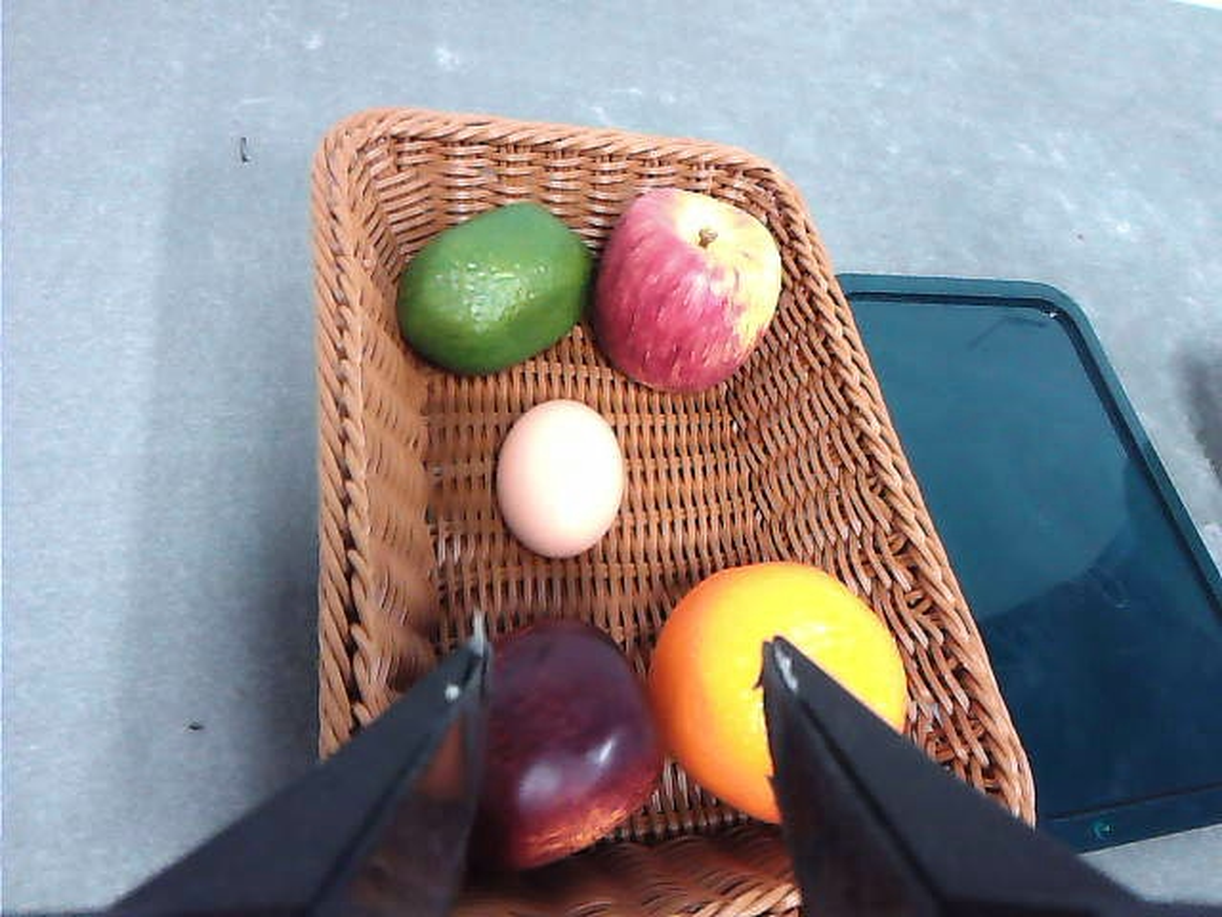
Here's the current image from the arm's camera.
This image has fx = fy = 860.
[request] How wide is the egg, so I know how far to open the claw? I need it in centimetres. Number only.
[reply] 4.4
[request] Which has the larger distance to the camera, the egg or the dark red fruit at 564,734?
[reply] egg
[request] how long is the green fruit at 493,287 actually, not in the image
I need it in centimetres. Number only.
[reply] 7.6
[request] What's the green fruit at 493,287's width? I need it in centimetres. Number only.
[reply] 5.3
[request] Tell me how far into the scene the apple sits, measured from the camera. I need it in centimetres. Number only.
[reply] 30.9
